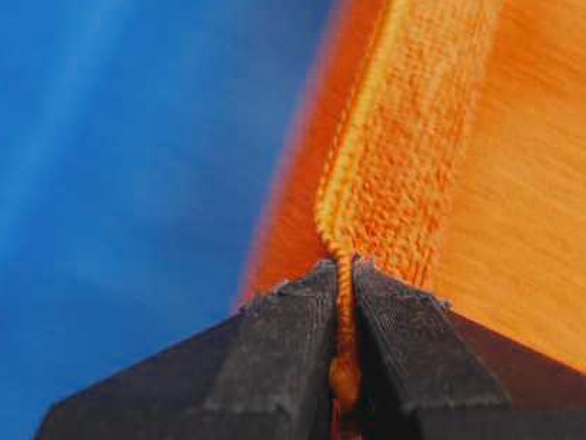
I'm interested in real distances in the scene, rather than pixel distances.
line length pixel (160, 29) to pixel (5, 190):
2.6 inches
distance from camera to pixel (5, 190):
10.0 inches
viewer distance to pixel (157, 92):
10.5 inches
pixel (157, 92) / pixel (57, 109) distance:
1.1 inches
more distant of pixel (160, 29) / pixel (49, 310):
Pixel (160, 29)
depth of pixel (57, 109):
10.4 inches
